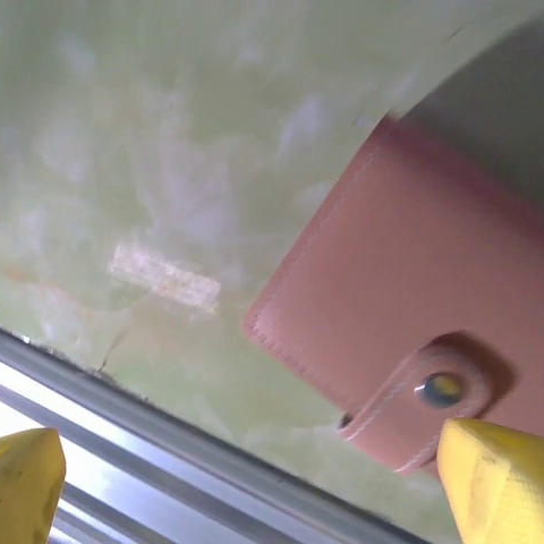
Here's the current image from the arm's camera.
Looking at this frame, should the TCP go left to align with the metal rail at (x=48, y=375)?
a) No
b) Yes
Answer: b
What lateral offset separates the round snap clasp at (x=440, y=389) from the gripper's fingertips?
a) 0.050 metres right
b) 0.050 metres left
Answer: a
Determine if the end effector, advanced 0.01 metres along its pointing direction, would still be short of the round snap clasp at (x=440, y=389).
a) No
b) Yes
Answer: b
